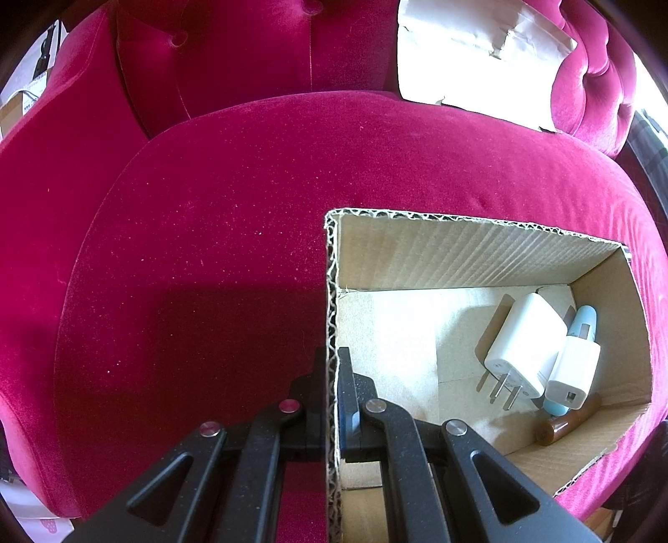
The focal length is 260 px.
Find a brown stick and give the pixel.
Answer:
(568, 424)

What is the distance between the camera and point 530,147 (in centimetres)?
23.8

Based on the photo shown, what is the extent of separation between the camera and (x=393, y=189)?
22.5cm

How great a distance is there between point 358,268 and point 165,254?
0.657ft

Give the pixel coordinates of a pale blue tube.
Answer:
[583,322]

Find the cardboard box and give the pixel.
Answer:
[459,259]

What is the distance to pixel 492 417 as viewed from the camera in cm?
13.6

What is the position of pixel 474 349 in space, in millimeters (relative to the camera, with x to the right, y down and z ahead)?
(97, 47, 152)

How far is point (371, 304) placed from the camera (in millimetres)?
168

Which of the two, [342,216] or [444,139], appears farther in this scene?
[444,139]

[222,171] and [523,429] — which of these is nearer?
[523,429]

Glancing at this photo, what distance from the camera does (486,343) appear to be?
153mm

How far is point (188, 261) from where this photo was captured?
21.5 cm

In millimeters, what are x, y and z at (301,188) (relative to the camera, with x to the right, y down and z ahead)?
(-29, -88, 233)

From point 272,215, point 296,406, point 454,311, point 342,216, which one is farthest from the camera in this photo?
point 272,215

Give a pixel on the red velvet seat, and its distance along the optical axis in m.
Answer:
[234,209], 0.231 m

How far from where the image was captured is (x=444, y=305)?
162mm

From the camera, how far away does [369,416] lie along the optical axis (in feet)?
0.228

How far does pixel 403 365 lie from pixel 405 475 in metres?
0.109

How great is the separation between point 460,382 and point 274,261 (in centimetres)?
16.8

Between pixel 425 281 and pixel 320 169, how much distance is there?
6.17 inches
